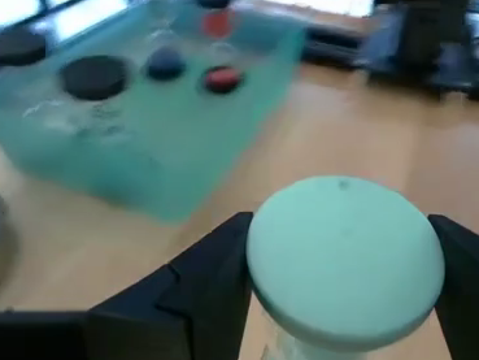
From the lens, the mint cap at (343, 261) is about 8.9 centimeters away.
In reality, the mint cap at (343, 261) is 4.2 centimeters wide.
